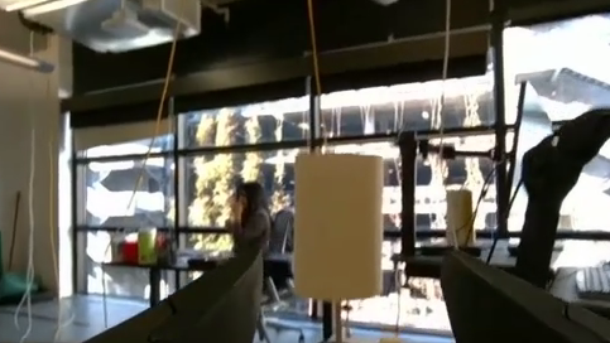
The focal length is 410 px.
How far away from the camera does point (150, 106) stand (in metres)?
4.399

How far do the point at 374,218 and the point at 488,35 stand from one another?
10.007ft

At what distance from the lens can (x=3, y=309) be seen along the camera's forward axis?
13.677 ft

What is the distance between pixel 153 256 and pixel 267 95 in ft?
6.450

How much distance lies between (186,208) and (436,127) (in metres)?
2.540

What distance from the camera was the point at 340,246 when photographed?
2.184ft

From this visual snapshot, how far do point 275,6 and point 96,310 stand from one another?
3.422 m

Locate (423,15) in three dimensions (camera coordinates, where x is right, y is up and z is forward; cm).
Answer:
(96.0, 125.6, 334.8)

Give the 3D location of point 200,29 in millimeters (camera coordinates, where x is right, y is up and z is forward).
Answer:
(-966, 1308, 3870)

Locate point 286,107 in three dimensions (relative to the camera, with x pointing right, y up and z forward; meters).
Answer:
(-0.173, 0.584, 3.826)

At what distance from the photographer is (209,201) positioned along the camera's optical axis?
4073mm

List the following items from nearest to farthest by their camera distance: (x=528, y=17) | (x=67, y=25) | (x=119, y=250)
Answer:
(x=119, y=250), (x=528, y=17), (x=67, y=25)

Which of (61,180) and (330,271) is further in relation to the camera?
(61,180)

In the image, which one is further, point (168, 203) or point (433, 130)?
point (168, 203)

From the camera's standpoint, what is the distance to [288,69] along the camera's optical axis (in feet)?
12.295

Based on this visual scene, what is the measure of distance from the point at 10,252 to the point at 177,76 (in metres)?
2.619

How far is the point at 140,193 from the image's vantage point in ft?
14.449

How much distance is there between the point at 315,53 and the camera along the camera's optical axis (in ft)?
11.987

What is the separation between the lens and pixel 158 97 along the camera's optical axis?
424.2cm

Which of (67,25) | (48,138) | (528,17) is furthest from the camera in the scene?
(48,138)

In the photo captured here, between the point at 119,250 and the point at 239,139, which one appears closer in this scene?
the point at 119,250

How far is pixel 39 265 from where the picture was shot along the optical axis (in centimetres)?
447.4

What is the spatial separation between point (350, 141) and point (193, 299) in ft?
11.793
